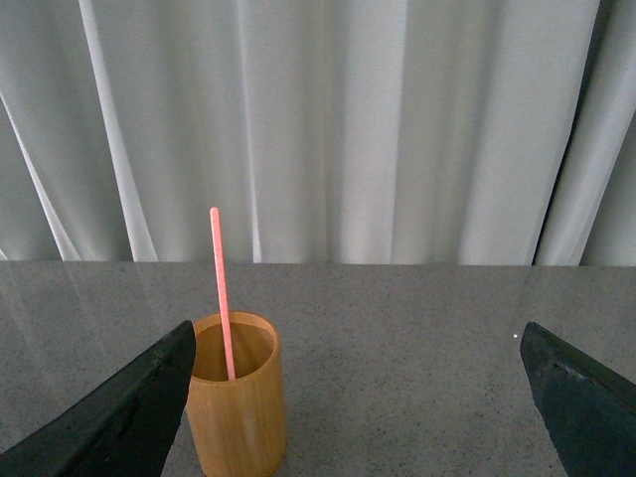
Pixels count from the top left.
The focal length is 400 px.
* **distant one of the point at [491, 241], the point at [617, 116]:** The point at [491, 241].
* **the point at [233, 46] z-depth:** 0.512 m.
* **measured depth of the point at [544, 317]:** 0.532 m.
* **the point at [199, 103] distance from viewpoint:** 0.557 m.
